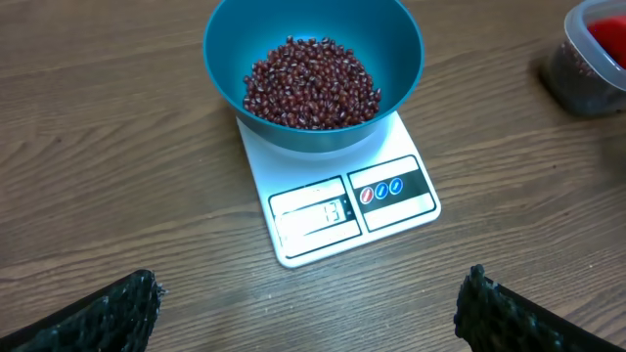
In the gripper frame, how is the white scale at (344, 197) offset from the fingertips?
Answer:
Right: 27 mm / down: 66 mm / forward: 171 mm
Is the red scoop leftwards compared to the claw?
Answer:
Nope
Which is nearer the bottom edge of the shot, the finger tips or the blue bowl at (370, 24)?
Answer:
The finger tips
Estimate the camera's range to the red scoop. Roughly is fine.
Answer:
336 mm
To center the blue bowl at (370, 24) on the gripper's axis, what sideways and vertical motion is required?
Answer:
Right: 51 mm / up: 70 mm
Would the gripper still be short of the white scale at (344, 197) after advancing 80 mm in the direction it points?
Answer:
Yep
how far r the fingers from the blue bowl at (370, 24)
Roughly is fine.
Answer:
266 mm
